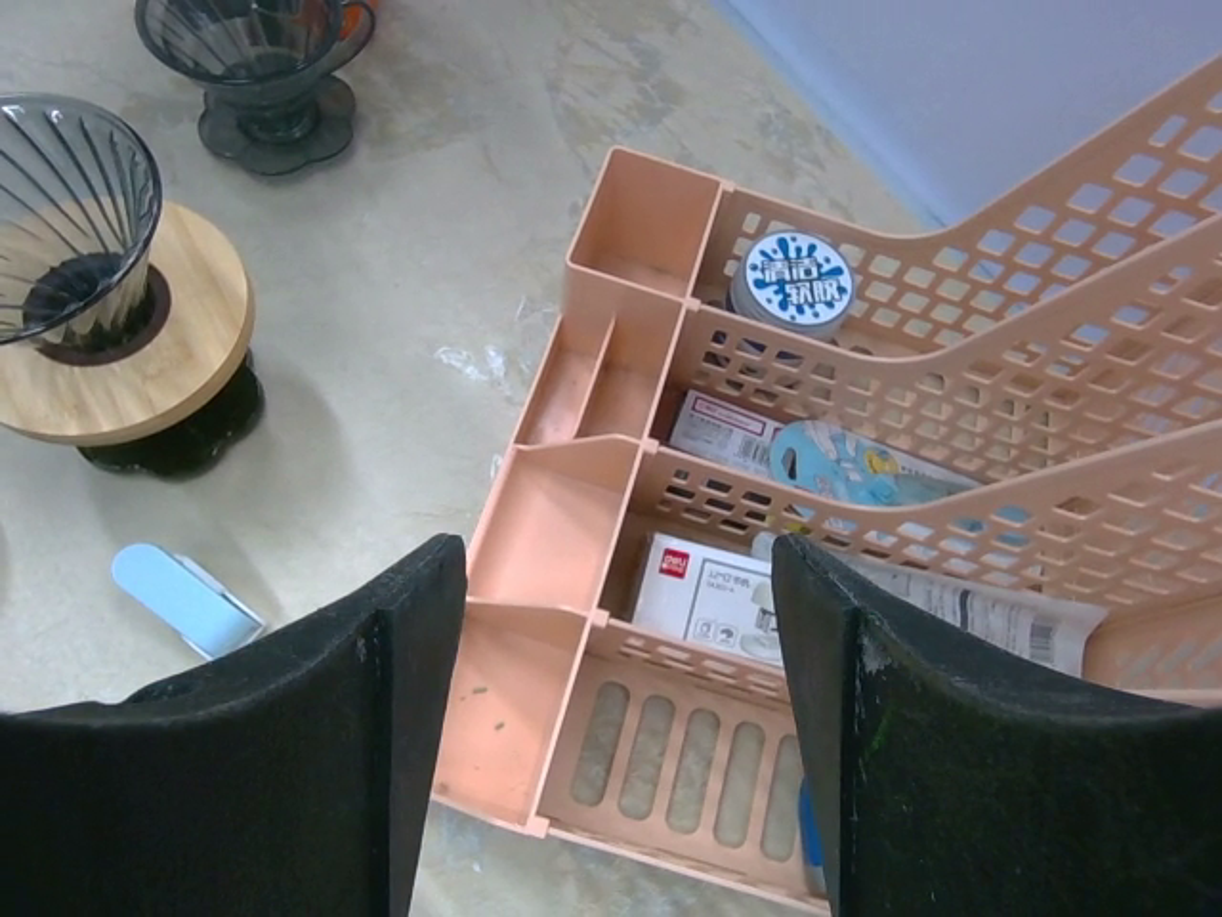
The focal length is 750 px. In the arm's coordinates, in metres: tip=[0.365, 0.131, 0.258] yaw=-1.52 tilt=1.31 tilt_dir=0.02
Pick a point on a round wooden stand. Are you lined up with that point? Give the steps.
Round wooden stand: at (96, 409)
Going straight down, the gripper lands at: (553, 695)
Offset right in the picture ≈ -0.193 m
Offset up in the picture ≈ 0.096 m
Picture right, in the arm's axes = (cos(yaw), sin(yaw)) = (cos(-1.52), sin(-1.52)) = (0.051, -0.999)
Picture up, in the arm's axes = (-sin(yaw), cos(yaw)) = (0.999, 0.051)
Move = offset right × picture right + offset up × picture up = -0.193 × (0.051, -0.999) + 0.096 × (0.999, 0.051) = (0.086, 0.198) m
Target = tip + move = (0.365, 0.131) + (0.086, 0.198) = (0.451, 0.329) m
Length of the move = √(0.086² + 0.198²) = 0.216 m
Lined up (within 0.02 m)? 0.216 ≥ 0.02, so no
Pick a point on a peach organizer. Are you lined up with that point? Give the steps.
Peach organizer: at (1033, 344)
Going straight down, the gripper lands at: (553, 695)
Offset right in the picture ≈ 0.200 m
Offset up in the picture ≈ 0.138 m
Picture right, in the arm's axes = (cos(yaw), sin(yaw)) = (cos(-1.52), sin(-1.52)) = (0.051, -0.999)
Picture up, in the arm's axes = (-sin(yaw), cos(yaw)) = (0.999, 0.051)
Move = offset right × picture right + offset up × picture up = 0.200 × (0.051, -0.999) + 0.138 × (0.999, 0.051) = (0.148, -0.193) m
Target = tip + move = (0.365, 0.131) + (0.148, -0.193) = (0.513, -0.062) m
Length of the move = √(0.148² + (-0.193)²) = 0.243 m
Lined up (within 0.02 m)? 0.243 ≥ 0.02, so no
